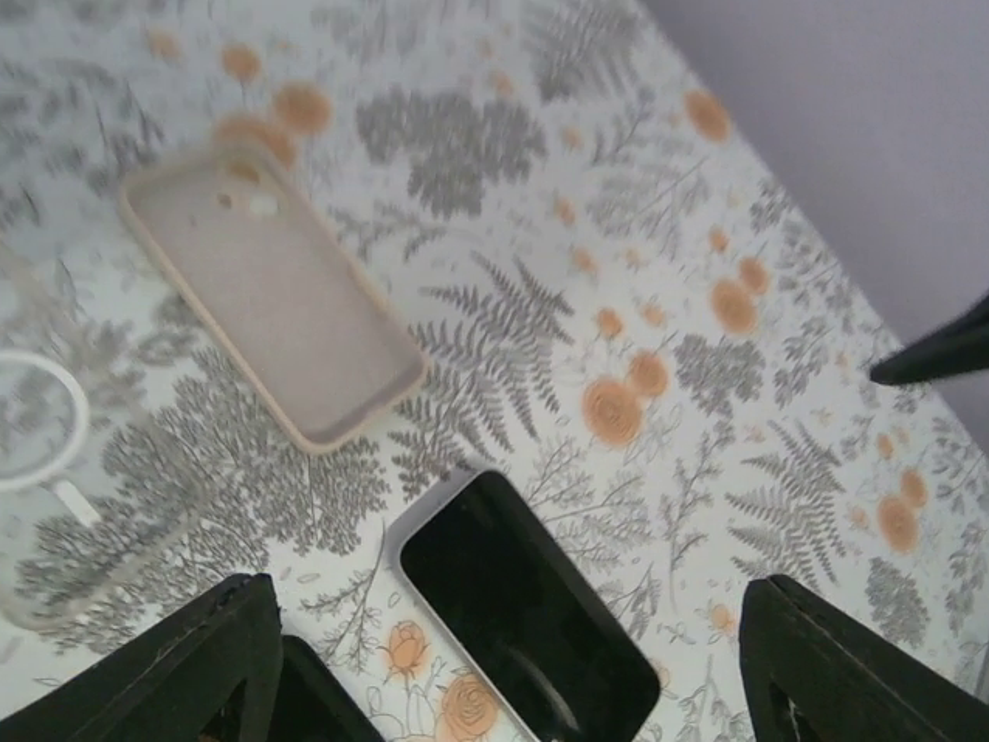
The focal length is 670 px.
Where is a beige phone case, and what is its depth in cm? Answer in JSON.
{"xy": [239, 242], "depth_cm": 31.7}
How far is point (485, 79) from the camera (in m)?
0.434
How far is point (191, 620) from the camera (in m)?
0.076
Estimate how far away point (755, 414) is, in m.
0.447
